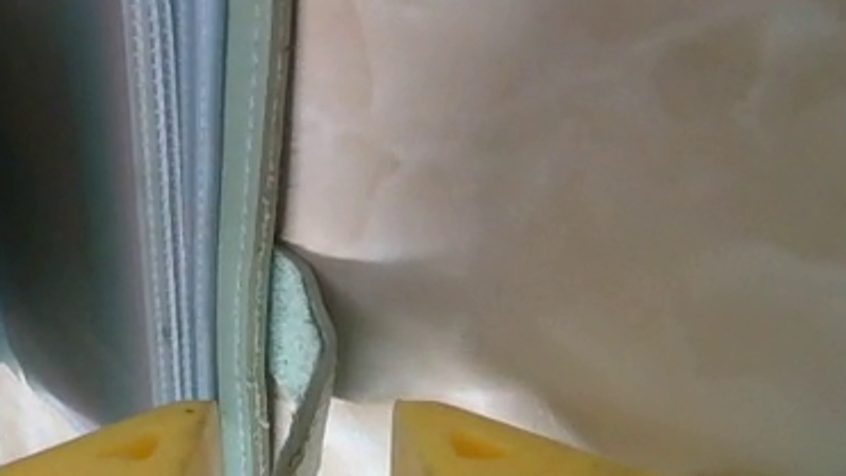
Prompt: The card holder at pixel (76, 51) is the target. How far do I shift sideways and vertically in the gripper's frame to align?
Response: 3.3 centimeters to the left / 2.2 centimeters up

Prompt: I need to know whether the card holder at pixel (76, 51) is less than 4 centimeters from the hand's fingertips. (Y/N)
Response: N

